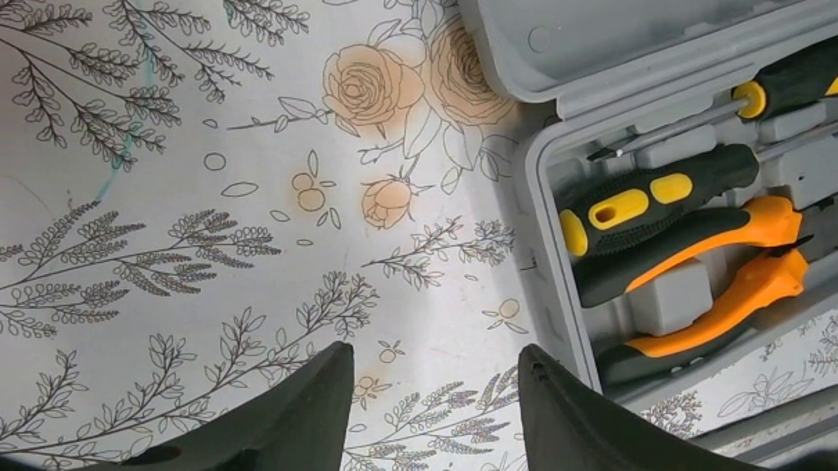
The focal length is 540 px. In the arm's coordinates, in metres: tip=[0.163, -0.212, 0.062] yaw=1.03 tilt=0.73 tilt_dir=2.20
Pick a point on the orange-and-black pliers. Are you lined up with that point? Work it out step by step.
Orange-and-black pliers: pixel (798, 238)
Spot straight below the gripper: (386, 307)
Gap right in the picture ≈ 0.175 m
Gap up in the picture ≈ 0.022 m
Picture right, in the arm's axes = (cos(yaw), sin(yaw)) = (cos(1.03), sin(1.03)) = (0.515, 0.857)
Picture up, in the arm's axes = (-sin(yaw), cos(yaw)) = (-0.857, 0.515)
Move = gap right * picture right + gap up * picture up = 0.175 * (0.515, 0.857) + 0.022 * (-0.857, 0.515) = (0.071, 0.161) m
Goal = tip + move = (0.163, -0.212) + (0.071, 0.161) = (0.234, -0.051) m
Length of the move = sqrt(0.071^2 + 0.161^2) = 0.176 m
Lined up (within 0.02 m)? 0.176 >= 0.02, so no
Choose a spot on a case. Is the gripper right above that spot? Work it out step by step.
Case: pixel (639, 38)
Spot straight below the gripper: (386, 307)
Gap right in the picture ≈ 0.095 m
Gap up in the picture ≈ 0.099 m
Picture right, in the arm's axes = (cos(yaw), sin(yaw)) = (cos(1.03), sin(1.03)) = (0.515, 0.857)
Picture up, in the arm's axes = (-sin(yaw), cos(yaw)) = (-0.857, 0.515)
Move = gap right * picture right + gap up * picture up = 0.095 * (0.515, 0.857) + 0.099 * (-0.857, 0.515) = (-0.036, 0.132) m
Goal = tip + move = (0.163, -0.212) + (-0.036, 0.132) = (0.127, -0.080) m
Length of the move = sqrt((-0.036)^2 + 0.132^2) = 0.137 m
Lined up (within 0.02 m)? 0.137 >= 0.02, so no
